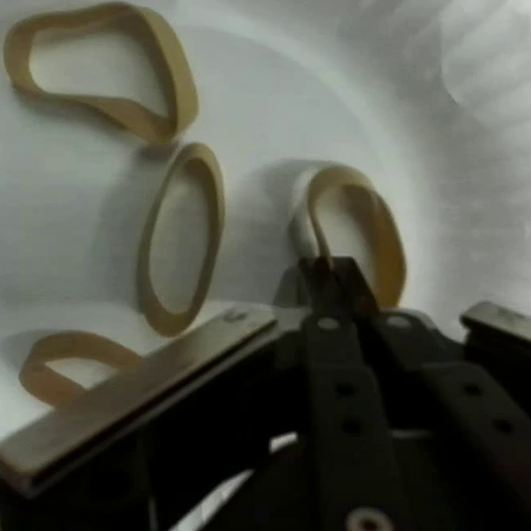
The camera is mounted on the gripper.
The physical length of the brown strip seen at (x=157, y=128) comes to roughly 5 cm.
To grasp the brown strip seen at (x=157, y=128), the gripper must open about 3 cm.
